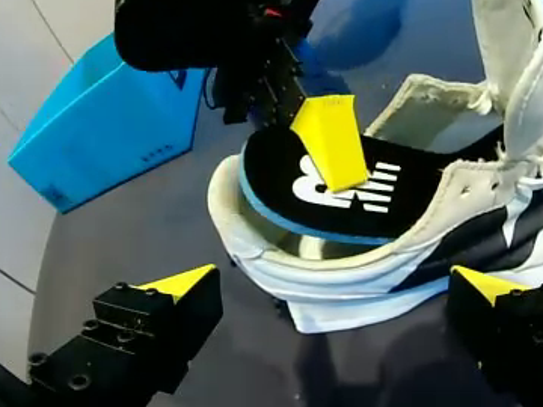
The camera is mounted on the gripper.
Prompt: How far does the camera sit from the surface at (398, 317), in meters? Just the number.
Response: 0.185

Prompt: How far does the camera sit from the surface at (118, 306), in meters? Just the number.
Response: 0.076

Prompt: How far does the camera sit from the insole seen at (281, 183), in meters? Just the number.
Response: 0.129

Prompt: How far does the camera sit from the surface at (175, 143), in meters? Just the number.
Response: 0.388

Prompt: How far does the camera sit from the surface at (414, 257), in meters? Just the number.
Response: 0.125

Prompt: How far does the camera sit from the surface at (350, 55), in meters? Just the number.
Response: 0.369

